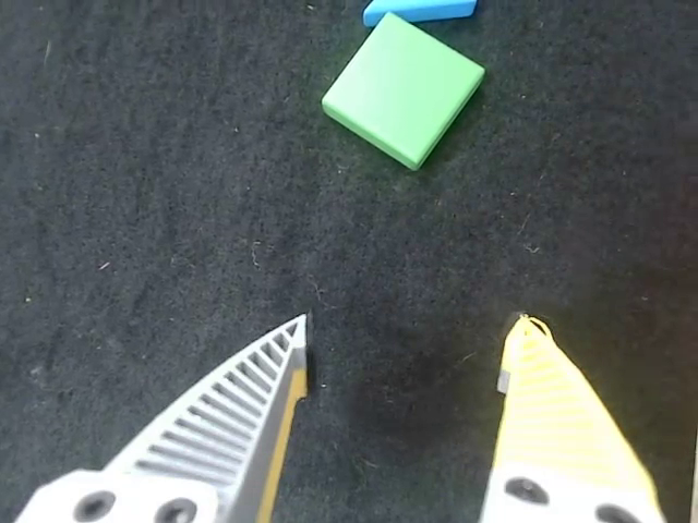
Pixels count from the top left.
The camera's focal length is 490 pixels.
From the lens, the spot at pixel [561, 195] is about 146 mm away.
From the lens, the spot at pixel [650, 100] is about 147 mm away.
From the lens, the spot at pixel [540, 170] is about 147 mm away.
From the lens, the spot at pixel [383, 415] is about 143 mm away.
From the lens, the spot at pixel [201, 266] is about 155 mm away.
